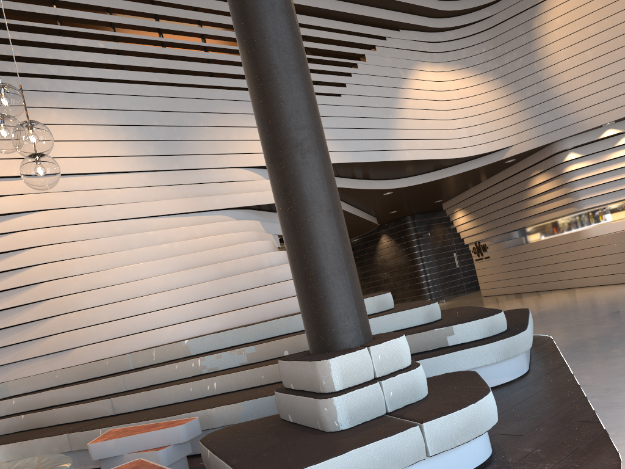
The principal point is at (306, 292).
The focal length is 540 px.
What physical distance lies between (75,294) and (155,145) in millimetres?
2024

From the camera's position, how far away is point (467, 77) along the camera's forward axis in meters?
9.94

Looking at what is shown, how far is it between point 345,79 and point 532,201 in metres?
5.03

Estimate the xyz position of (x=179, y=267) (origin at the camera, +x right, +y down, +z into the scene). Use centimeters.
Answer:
(-137, -27, 582)

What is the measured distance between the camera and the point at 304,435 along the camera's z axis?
9.03ft

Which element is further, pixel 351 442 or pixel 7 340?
pixel 7 340

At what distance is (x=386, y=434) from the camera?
2438 mm

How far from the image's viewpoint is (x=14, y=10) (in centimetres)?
568

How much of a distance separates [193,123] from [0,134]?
460 cm

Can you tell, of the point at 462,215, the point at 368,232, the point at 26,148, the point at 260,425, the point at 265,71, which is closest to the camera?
the point at 26,148

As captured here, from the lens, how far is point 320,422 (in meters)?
2.72

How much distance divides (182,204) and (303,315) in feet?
12.3

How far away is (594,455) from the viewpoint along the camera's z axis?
2.54m

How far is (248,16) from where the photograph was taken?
9.85 feet

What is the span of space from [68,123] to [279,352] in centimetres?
340

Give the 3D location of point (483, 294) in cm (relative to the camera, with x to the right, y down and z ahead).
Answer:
(463, 5, 1410)

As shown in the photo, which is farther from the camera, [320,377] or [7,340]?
[7,340]

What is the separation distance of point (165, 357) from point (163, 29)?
13.7 feet

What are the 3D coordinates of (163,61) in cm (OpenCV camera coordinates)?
(-174, -281, 653)

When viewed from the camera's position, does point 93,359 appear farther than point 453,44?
No

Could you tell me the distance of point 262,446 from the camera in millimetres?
2724

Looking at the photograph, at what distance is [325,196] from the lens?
3.00 meters

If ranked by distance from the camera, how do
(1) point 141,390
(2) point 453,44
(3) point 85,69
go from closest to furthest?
(1) point 141,390
(3) point 85,69
(2) point 453,44
